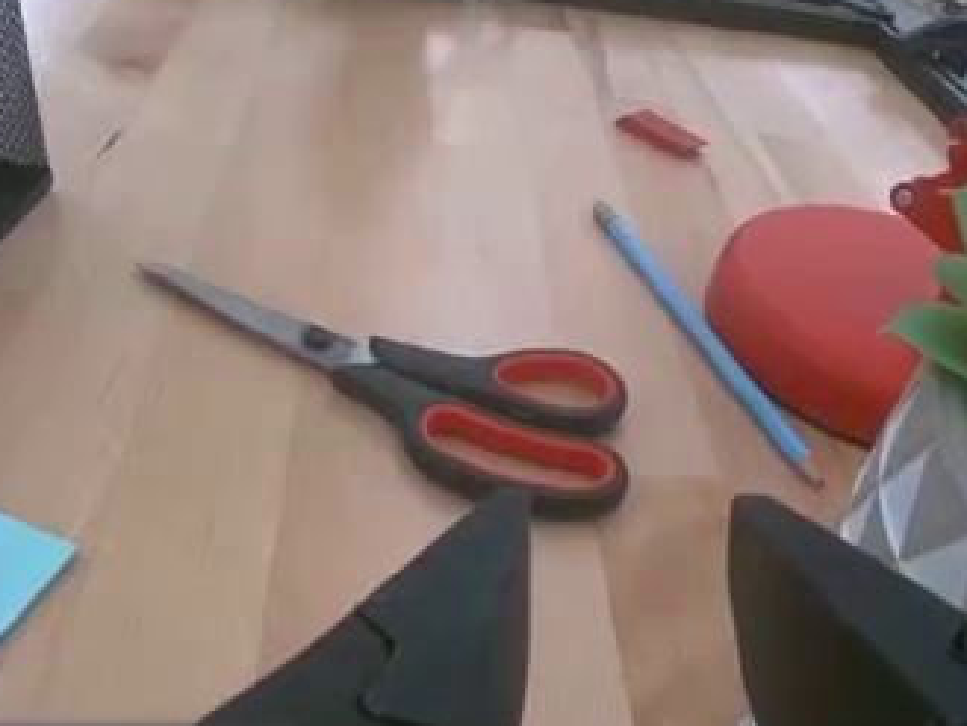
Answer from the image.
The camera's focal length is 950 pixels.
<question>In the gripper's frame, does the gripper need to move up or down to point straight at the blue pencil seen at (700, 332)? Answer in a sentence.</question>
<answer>Move down.</answer>
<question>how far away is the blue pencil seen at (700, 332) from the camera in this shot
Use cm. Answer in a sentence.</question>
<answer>I'd estimate 36.8 cm.</answer>
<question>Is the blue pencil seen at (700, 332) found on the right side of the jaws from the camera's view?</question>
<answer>Yes.</answer>
